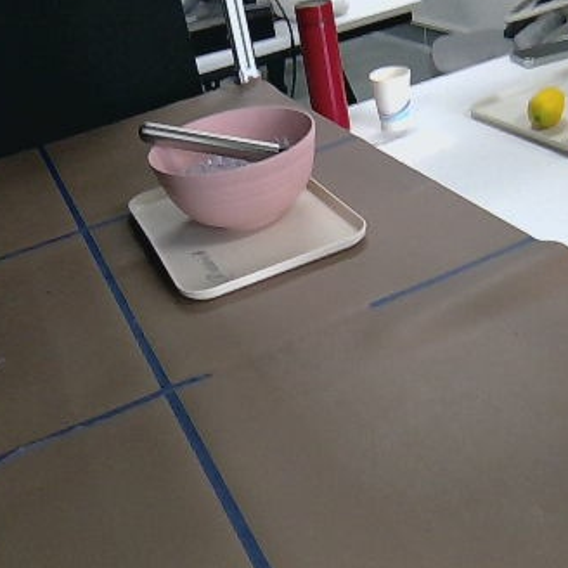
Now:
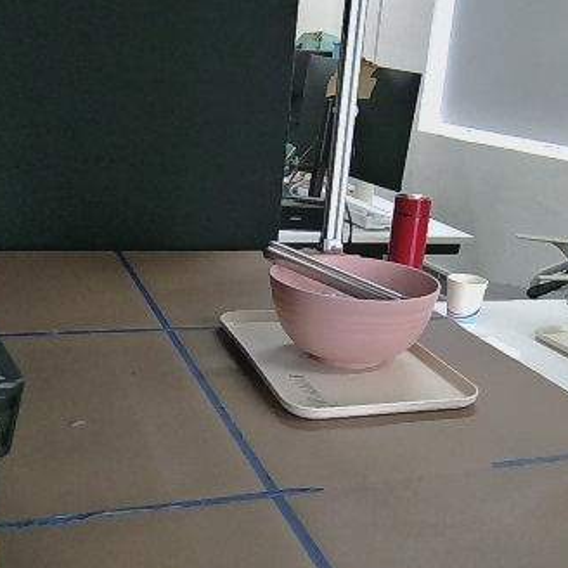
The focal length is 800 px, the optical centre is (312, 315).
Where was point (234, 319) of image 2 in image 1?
[142, 202]
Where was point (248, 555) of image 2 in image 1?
[139, 460]
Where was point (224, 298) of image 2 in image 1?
[139, 175]
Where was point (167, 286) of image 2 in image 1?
[85, 177]
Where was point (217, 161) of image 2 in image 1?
[105, 24]
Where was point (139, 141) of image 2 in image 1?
[19, 28]
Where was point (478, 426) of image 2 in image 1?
[367, 262]
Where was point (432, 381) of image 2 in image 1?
[327, 222]
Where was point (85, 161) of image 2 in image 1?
out of view
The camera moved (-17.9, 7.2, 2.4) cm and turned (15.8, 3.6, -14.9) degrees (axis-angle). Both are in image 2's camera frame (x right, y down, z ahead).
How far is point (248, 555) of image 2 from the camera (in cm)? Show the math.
In image 1: (139, 460)
Lens distortion: small
With the camera's turn undone = (139, 460) rotated by (-15.8, -3.6, 14.9) degrees = (3, 645)
Shift in x = 3 - 248 = -245 px
Pixels from centre = 3 - 312 = -309 px
Depth = (focal length × move right - pixels from centre × move ahead) / shift = (800 × (-17.9) - (-309) × 2.4) / (-245) = (-14320 - (-741.6)) / (-245) = -13578.4 / (-245) = 55.4 cm
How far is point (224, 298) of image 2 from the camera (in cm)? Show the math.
In image 1: (139, 175)
Lens distortion: small
With the camera's turn undone = (139, 175) rotated by (-15.8, -3.6, 14.9) degrees = (103, 348)
Shift in x = 103 - 224 = -121 px
Pixels from centre = 103 - 312 = -209 px
Depth = (focal length × move right - pixels from centre × move ahead) / shift = (800 × (-17.9) - (-209) × 2.4) / (-121) = (-14320 - (-501.6)) / (-121) = -13818.4 / (-121) = 114.2 cm
